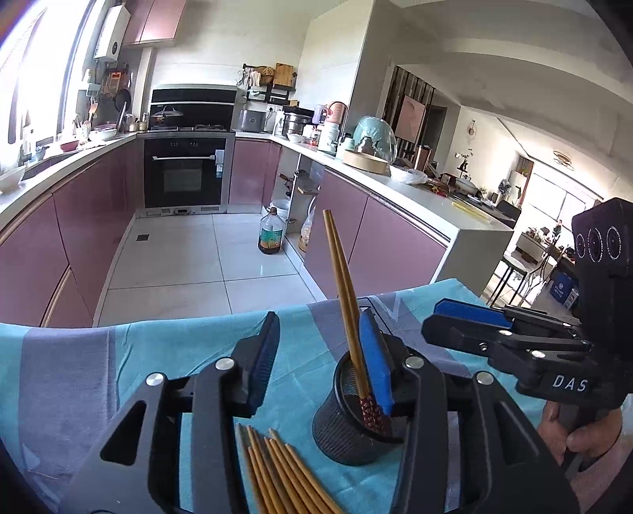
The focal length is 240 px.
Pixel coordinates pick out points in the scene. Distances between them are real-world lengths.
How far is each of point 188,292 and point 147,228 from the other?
0.93 metres

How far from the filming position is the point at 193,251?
158.0 cm

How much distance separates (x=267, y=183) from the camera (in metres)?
2.13

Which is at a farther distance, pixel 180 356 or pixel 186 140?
pixel 186 140

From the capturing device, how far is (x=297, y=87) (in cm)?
210.7

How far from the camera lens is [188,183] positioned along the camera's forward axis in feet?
6.11

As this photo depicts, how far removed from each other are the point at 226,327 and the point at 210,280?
1.24 metres

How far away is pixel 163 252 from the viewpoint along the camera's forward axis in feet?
4.87

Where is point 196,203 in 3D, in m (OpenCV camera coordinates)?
(-1.119, -0.472, 1.994)

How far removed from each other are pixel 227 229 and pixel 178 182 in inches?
25.29

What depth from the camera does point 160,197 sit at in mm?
1790

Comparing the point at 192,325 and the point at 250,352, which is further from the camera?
the point at 192,325

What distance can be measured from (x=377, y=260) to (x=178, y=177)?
183.4 cm

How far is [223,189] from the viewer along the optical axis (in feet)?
6.71

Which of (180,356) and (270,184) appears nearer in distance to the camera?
(180,356)

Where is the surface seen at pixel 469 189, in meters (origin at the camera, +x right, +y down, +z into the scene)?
(1.375, -0.596, 1.869)

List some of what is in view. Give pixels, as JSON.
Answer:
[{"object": "black mesh cup", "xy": [348, 431]}]

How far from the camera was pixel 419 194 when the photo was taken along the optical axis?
2.771 feet
